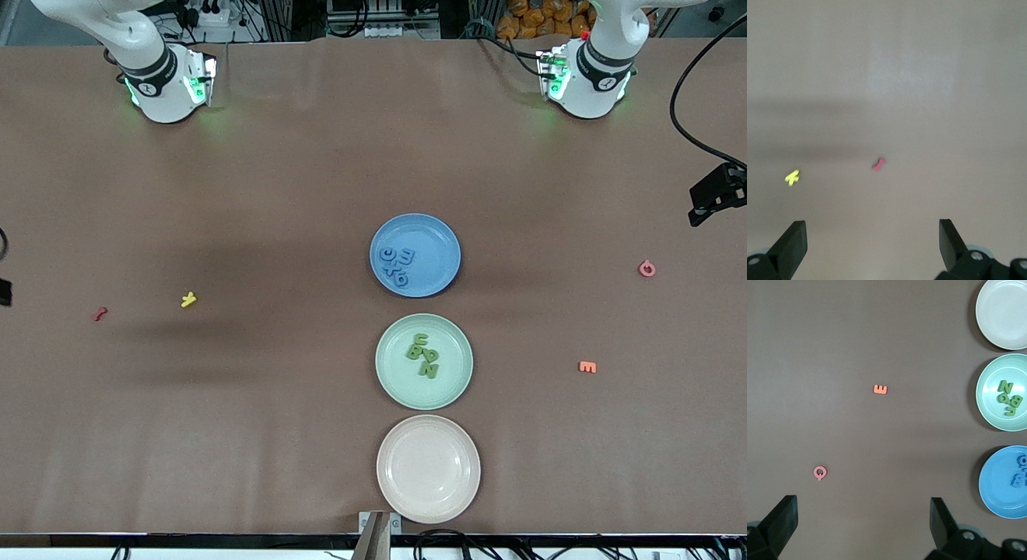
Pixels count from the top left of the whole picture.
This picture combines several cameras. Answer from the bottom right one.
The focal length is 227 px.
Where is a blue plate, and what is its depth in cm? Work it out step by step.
Location: (998, 485)
Opposite edges: (1015, 445), (1015, 518)
Apparent size = 518 - 445 = 73 px
True size ≈ 20.0 cm
Distance = focal length × true size / apparent size = 227 × 20.0 / 73 = 62.2 cm
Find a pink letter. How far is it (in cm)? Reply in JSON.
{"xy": [820, 472], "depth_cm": 59.9}
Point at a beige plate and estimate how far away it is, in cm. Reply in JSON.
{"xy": [1015, 313], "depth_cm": 58.1}
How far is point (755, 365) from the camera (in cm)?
57.7
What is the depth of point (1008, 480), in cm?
60.7
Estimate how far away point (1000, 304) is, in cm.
57.8
